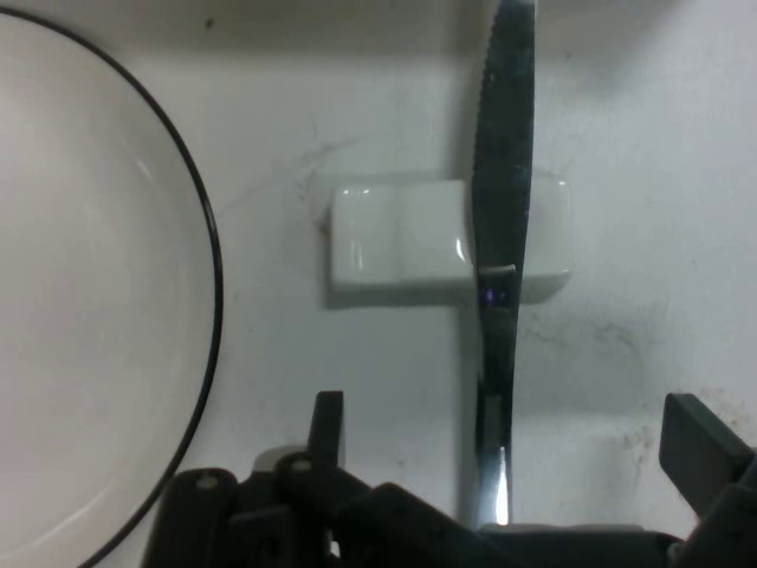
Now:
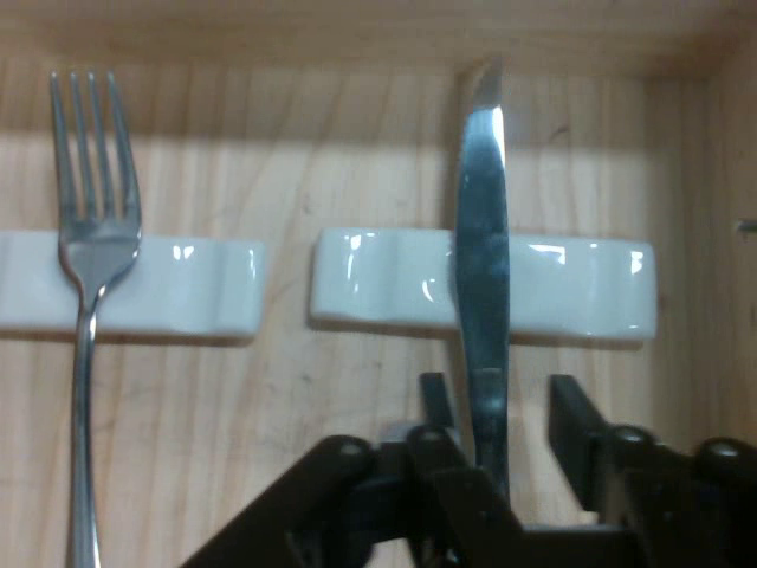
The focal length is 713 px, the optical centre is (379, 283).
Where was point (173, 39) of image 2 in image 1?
out of view
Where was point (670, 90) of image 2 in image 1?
out of view
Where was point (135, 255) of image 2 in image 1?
out of view
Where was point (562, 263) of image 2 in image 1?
out of view
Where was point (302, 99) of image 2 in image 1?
out of view
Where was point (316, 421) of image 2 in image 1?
out of view
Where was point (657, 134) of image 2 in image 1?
out of view
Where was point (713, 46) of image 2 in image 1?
out of view
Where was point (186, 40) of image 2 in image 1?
out of view
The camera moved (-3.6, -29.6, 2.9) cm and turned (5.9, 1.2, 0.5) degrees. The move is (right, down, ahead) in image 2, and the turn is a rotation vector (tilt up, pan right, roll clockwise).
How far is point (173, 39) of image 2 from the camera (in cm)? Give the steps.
Match in image 1: out of view, so can't triangulate
Estimated depth ≈ 24.0 cm
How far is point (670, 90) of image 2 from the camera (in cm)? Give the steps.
Match in image 1: out of view, so can't triangulate
Estimated depth ≈ 25.0 cm
